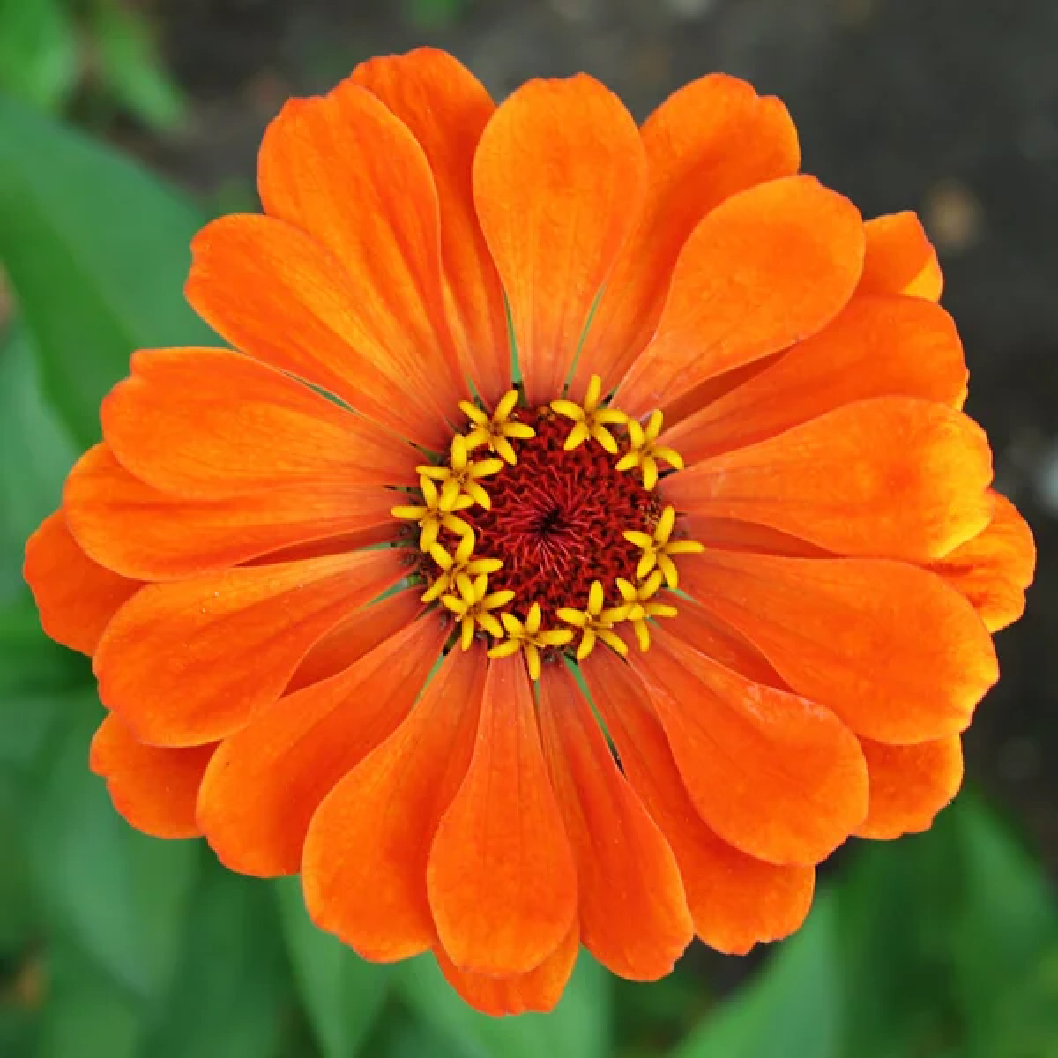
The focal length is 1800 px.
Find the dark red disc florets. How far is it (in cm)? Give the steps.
Position in the image: (561, 521)
Opposite edges: (545, 616), (568, 420)
Span in pixels = sqrt((568 - 545)^2 + (616 - 420)^2) = 197 px
True span ≈ 1.5 cm
Depth = focal length * true span / span in pixels = 1800 * 1.5 / 197 = 13.7 cm
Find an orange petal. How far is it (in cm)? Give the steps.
Position in the image: (450, 157)
Opposite edges: (418, 48), (499, 397)
Span in pixels = sqrt((499 - 418)^2 + (397 - 48)^2) = 358 px
True span ≈ 2.5 cm
Depth = focal length * true span / span in pixels = 1800 * 2.5 / 358 = 12.6 cm
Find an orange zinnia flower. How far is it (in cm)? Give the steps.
Position in the image: (542, 529)
Opposite edges: (55, 635), (958, 409)
Span in pixels = sqrt((958 - 55)^2 + (635 - 409)^2) = 931 px
True span ≈ 6.5 cm
Depth = focal length * true span / span in pixels = 1800 * 6.5 / 931 = 12.6 cm
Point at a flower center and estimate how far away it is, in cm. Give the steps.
Position in the image: (549, 529)
Opposite edges: (418, 540), (672, 519)
Span in pixels = sqrt((672 - 418)^2 + (540 - 519)^2) = 255 px
True span ≈ 1.9 cm
Depth = focal length * true span / span in pixels = 1800 * 1.9 / 255 = 13.4 cm
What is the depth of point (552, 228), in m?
0.127
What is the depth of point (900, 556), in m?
0.124
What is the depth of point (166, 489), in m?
0.117
